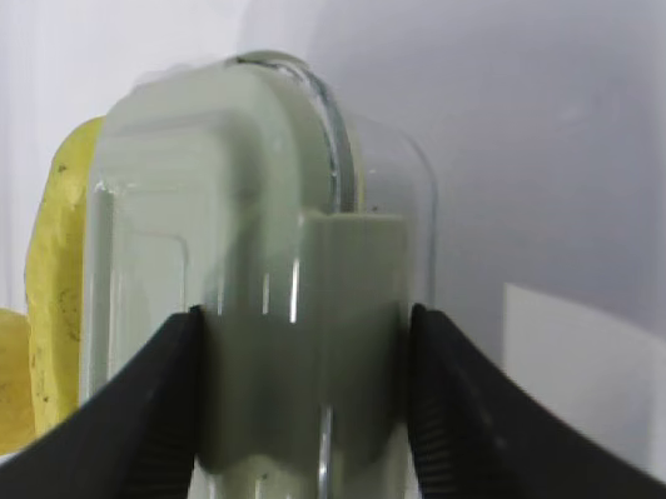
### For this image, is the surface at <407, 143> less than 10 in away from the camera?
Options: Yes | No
Yes

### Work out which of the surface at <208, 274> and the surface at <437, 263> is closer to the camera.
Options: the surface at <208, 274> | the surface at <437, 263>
the surface at <208, 274>

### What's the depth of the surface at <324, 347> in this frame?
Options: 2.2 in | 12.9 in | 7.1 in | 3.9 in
3.9 in

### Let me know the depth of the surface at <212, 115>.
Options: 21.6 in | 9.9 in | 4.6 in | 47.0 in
4.6 in

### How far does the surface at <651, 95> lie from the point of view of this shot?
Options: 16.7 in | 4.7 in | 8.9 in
4.7 in

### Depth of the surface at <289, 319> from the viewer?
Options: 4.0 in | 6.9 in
4.0 in

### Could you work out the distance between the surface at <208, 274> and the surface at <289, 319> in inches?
0.8 in

